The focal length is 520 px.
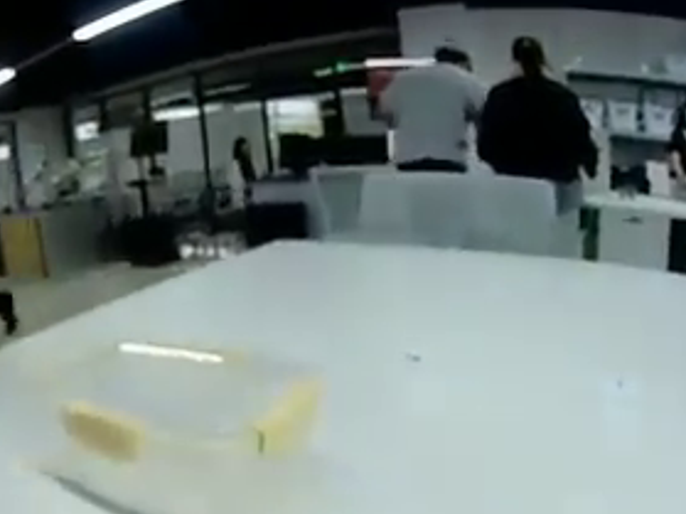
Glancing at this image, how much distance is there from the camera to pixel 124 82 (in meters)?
5.029

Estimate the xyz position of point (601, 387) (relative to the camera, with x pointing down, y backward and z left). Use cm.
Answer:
(10.7, -43.8, -24.9)

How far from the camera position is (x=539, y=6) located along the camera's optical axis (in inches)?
185.95

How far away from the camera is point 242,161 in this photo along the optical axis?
15.749 ft

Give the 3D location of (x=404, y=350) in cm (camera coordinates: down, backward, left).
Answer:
(9.5, -53.6, -6.5)

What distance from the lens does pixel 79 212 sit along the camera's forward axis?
4566 mm

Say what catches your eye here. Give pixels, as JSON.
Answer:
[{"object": "container", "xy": [180, 421]}]

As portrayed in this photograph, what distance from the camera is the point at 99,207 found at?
15.538 feet

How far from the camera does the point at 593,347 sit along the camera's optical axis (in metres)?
0.534

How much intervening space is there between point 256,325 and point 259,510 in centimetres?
35.9

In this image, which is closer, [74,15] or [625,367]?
[625,367]

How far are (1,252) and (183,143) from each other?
6.972 feet

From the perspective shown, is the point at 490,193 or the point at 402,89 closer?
the point at 490,193

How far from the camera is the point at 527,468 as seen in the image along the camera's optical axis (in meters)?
0.320

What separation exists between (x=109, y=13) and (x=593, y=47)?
4.676 meters

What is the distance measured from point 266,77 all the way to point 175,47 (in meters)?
1.013

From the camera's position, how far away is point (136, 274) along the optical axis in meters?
4.234

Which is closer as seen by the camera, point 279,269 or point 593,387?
point 593,387
